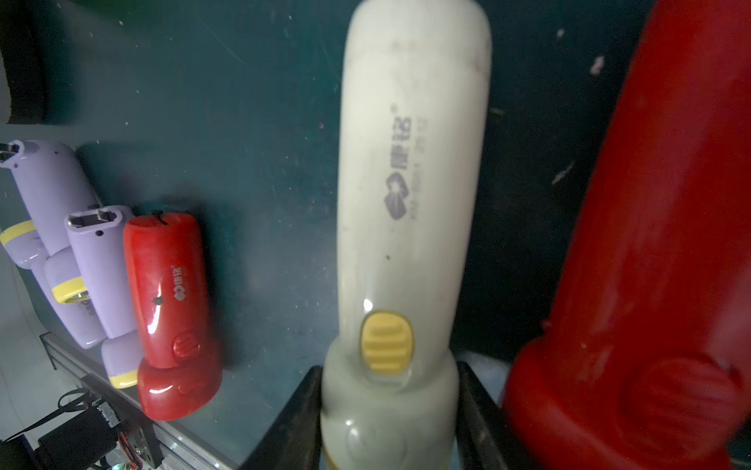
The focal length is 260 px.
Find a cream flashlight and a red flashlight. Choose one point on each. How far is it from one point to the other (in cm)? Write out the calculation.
Cream flashlight: pixel (410, 183), depth ≈ 5.8 cm
Red flashlight: pixel (650, 285), depth ≈ 4.9 cm
Difference in the image plane ≈ 4.8 cm
Depth difference = 5.8 - 4.9 = 0.9 cm
Distance = √(difference in the image plane² + depth difference²) = √(4.8² + 0.9²) = 4.9 cm
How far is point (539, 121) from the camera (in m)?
0.080
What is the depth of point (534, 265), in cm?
9.0
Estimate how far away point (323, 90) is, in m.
0.110
